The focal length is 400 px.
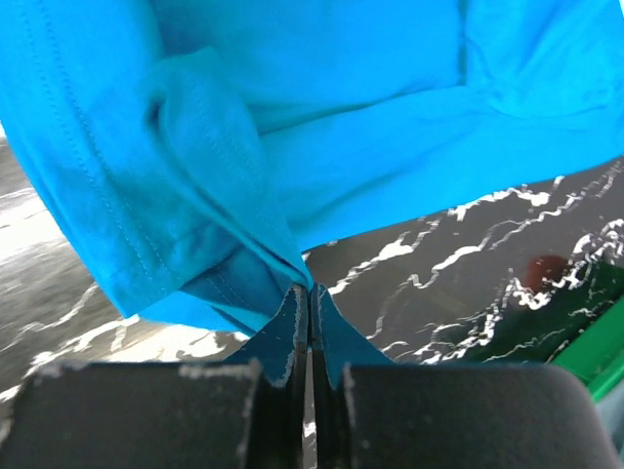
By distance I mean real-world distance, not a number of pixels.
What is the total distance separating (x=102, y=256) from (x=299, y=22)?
16.6cm

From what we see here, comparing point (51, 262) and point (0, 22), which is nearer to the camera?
point (0, 22)

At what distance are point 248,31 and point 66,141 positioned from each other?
117 mm

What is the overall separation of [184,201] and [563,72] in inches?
12.33

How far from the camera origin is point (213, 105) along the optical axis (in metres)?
0.175

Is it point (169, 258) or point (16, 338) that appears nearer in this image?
point (169, 258)

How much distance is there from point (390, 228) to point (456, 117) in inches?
3.65

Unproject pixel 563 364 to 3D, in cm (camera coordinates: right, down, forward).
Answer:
(26.3, 13.6, 41.3)

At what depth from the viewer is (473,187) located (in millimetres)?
317

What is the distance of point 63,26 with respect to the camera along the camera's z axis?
0.149 metres

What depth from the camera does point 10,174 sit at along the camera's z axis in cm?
20.5

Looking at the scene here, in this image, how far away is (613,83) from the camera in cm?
34.0

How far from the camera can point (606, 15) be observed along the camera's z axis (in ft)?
1.072

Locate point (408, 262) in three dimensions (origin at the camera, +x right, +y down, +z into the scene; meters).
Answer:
(0.077, 0.022, 0.322)

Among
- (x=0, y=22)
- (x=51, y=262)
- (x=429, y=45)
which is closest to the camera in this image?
(x=0, y=22)

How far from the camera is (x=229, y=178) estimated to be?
175mm

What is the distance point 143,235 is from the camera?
6.68 inches

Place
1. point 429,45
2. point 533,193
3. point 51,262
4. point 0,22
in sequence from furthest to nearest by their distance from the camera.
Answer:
1. point 533,193
2. point 429,45
3. point 51,262
4. point 0,22

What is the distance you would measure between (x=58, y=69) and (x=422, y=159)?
0.220m

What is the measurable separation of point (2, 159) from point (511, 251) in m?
0.384

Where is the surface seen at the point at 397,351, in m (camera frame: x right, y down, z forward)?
(0.072, 0.099, 0.339)

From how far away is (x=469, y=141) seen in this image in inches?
11.77

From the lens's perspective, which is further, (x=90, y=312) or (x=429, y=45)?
(x=429, y=45)
